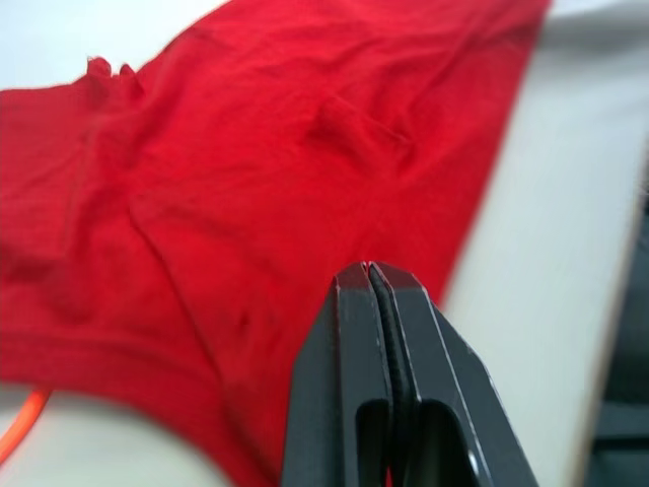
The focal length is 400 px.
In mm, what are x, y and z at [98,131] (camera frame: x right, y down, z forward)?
(-135, -66, 235)

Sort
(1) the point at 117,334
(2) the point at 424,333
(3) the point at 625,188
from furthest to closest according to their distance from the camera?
(3) the point at 625,188, (1) the point at 117,334, (2) the point at 424,333

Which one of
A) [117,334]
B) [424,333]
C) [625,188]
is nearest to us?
[424,333]

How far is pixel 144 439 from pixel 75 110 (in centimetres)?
22.5

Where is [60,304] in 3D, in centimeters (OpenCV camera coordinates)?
(-11.1, 2.6, 16.6)

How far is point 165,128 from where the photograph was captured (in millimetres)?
248

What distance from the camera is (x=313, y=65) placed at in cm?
28.6

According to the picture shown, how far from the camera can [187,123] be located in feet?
0.825

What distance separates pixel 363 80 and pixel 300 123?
60 mm

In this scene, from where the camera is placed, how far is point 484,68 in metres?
0.274

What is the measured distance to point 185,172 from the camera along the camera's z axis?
21.9 centimetres

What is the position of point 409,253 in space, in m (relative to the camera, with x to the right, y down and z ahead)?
(0.037, 0.005, 0.176)

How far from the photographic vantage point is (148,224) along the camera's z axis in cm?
19.2

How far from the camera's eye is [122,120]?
0.244m

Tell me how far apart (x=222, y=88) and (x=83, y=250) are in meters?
0.148

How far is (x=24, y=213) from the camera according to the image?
19.9 centimetres

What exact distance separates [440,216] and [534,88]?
150 millimetres

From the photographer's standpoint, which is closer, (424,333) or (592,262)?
(424,333)

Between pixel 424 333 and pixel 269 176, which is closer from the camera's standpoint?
pixel 424 333

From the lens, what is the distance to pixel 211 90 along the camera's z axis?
27.3cm

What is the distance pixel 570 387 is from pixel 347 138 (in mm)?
159

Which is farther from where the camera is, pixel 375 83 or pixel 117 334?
pixel 375 83

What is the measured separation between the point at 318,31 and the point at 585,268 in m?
0.257
